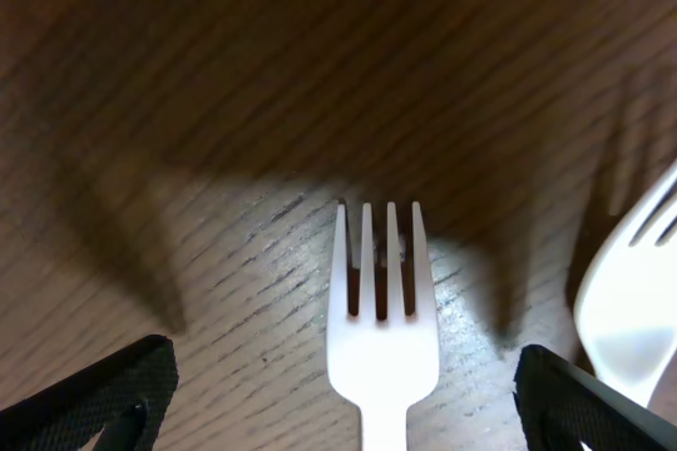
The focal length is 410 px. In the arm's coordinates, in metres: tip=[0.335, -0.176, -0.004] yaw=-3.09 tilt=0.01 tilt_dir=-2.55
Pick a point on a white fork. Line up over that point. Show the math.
White fork: at (383, 357)
Spot straight below the gripper: (341, 373)
Error right in the picture ≈ 0.009 m
Error up in the picture ≈ 0.007 m
Picture right, in the arm's axes = (cos(yaw), sin(yaw)) = (cos(-3.09), sin(-3.09)) = (-0.999, -0.052)
Picture up, in the arm's axes = (-sin(yaw), cos(yaw)) = (0.052, -0.999)
Move = error right × picture right + error up × picture up = 0.009 × (-0.999, -0.052) + 0.007 × (0.052, -0.999) = (-0.009, -0.007) m
Target = tip + move = (0.335, -0.176) + (-0.009, -0.007) = (0.326, -0.183) m
Length of the move = √((-0.009)² + (-0.007)²) = 0.011 m
Lined up already (within 0.02 m)? 0.011 < 0.02, so yes
